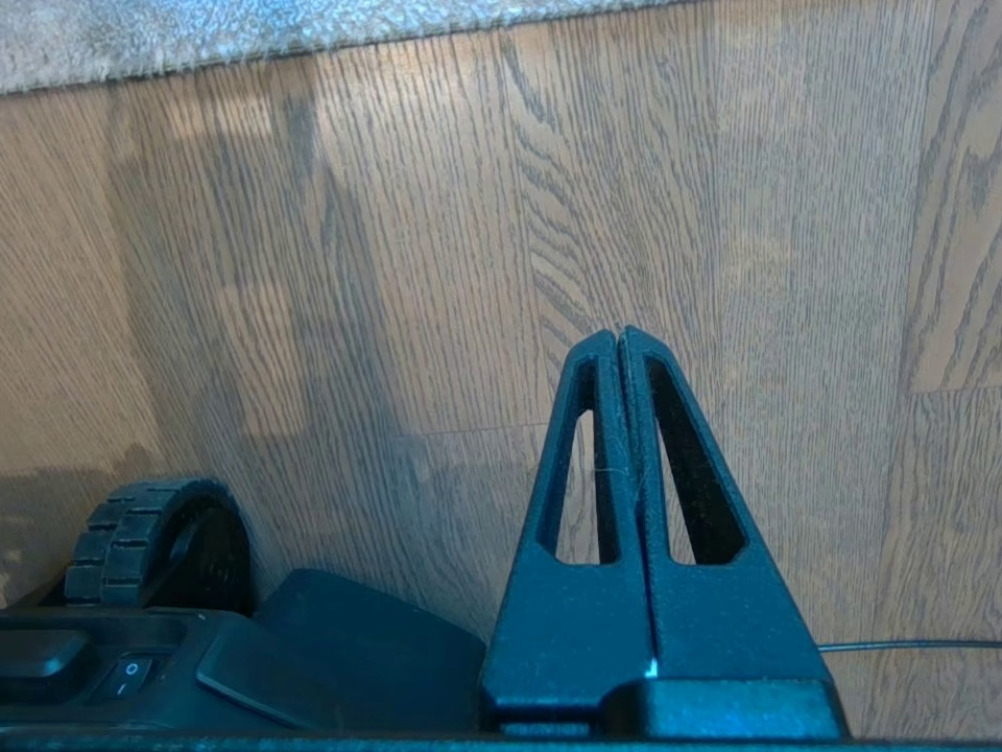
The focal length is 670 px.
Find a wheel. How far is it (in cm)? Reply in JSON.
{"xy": [160, 549], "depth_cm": 45.5}
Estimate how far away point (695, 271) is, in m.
0.450
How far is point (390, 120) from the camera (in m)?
0.421
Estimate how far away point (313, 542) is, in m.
0.566
